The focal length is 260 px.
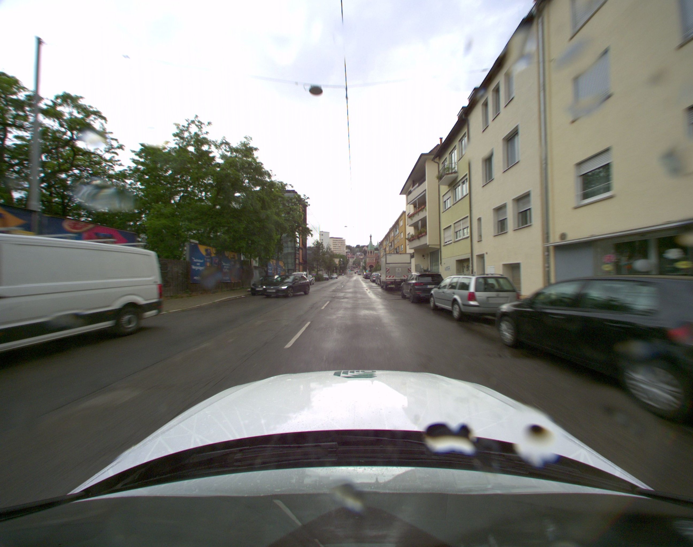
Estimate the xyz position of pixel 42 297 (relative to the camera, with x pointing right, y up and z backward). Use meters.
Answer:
(-5.75, -0.46, -4.83)

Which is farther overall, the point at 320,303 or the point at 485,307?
the point at 320,303

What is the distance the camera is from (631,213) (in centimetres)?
737

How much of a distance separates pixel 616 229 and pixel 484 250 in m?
7.44

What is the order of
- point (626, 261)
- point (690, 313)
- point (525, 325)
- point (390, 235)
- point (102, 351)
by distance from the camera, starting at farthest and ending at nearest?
1. point (390, 235)
2. point (626, 261)
3. point (102, 351)
4. point (525, 325)
5. point (690, 313)

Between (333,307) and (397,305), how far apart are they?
295cm

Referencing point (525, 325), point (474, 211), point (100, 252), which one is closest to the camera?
point (525, 325)

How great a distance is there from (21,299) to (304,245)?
5160cm

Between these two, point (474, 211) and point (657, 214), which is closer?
point (657, 214)

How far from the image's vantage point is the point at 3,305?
4.29m

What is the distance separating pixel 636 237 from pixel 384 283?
19194mm

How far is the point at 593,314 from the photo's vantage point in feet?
11.3

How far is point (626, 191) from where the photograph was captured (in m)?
7.51

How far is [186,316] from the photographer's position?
9546mm

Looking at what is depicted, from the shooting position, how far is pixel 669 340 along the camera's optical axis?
2.56m

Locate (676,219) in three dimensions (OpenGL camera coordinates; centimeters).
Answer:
(756, 120, -603)

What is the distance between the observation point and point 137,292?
6903 mm

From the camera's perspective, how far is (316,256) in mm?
52762

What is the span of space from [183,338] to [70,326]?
6.54ft

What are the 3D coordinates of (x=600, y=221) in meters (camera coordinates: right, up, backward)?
(7.98, 1.61, -8.30)

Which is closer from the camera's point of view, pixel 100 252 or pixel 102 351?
pixel 102 351

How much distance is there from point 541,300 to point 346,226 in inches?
1392

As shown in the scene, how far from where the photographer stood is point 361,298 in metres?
15.5
